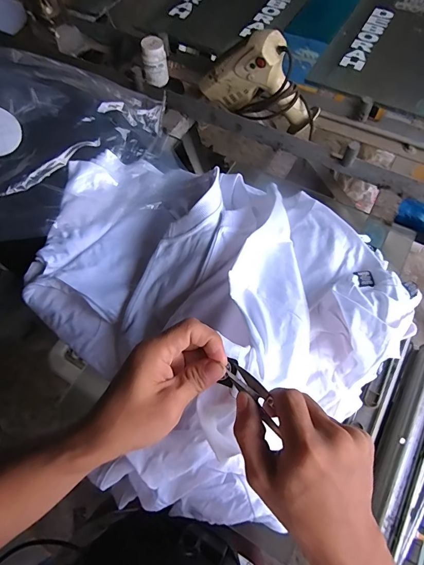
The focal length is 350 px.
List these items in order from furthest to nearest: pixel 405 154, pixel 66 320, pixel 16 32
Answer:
pixel 16 32, pixel 405 154, pixel 66 320

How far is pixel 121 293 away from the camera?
1.759 feet

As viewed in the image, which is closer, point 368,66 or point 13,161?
point 13,161

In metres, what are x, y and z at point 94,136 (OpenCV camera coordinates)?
(-0.215, -0.269, 0.636)

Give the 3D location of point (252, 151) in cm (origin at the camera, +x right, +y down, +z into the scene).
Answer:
(24.1, -77.2, 204.4)

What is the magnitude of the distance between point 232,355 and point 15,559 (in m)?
1.14

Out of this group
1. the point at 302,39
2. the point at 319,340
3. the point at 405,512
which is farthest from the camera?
the point at 302,39

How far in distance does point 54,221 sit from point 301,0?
1126 millimetres

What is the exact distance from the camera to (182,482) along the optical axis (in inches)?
16.07

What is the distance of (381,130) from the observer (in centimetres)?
80.1

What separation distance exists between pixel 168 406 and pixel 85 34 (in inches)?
47.89

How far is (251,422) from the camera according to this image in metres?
0.26

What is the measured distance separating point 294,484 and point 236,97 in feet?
2.73

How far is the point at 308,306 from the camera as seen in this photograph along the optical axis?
476 millimetres

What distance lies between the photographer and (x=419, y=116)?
2.742 feet

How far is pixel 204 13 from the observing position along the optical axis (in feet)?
3.65

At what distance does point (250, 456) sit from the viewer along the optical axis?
0.822 ft

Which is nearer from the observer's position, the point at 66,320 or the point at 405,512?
the point at 66,320

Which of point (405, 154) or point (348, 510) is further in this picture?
point (405, 154)

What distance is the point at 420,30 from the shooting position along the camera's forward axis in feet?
3.26

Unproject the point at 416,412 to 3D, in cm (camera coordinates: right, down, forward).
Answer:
(56.2, 35.7, 95.2)

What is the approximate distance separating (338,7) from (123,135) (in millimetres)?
1742

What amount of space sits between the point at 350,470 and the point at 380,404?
0.85 m
